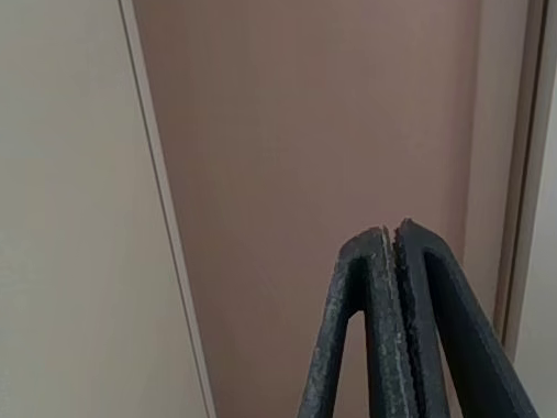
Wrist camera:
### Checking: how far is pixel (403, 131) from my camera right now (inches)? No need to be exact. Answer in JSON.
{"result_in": 29}

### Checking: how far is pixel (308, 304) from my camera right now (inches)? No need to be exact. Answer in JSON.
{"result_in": 32}

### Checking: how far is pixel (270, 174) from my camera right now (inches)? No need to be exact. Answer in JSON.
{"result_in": 30}

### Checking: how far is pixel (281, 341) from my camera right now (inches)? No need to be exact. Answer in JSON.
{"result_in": 33}

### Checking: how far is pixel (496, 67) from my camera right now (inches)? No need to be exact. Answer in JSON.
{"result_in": 28}

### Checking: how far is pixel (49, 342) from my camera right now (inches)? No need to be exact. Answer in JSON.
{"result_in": 16}

